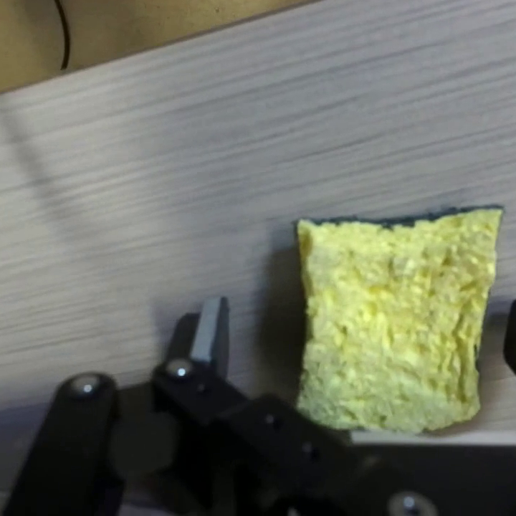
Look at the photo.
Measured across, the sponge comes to 4.5 centimetres.
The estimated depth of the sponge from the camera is 13.4 centimetres.
